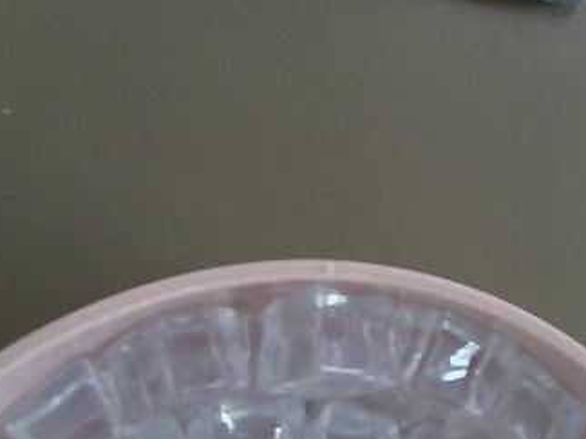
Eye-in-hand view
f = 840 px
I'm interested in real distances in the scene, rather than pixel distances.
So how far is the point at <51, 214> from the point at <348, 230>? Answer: Approx. 8.8 centimeters
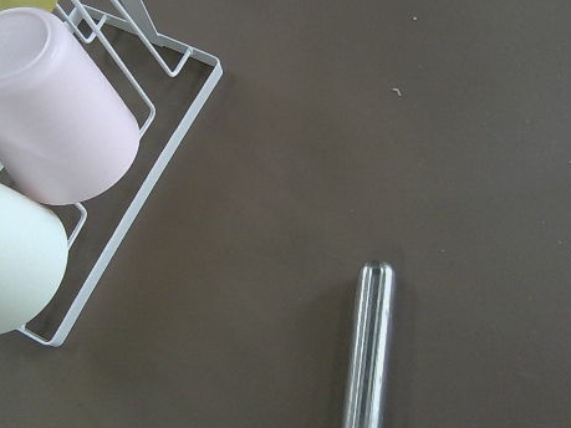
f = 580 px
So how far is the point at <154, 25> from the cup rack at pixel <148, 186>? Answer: Approx. 13.8 centimeters
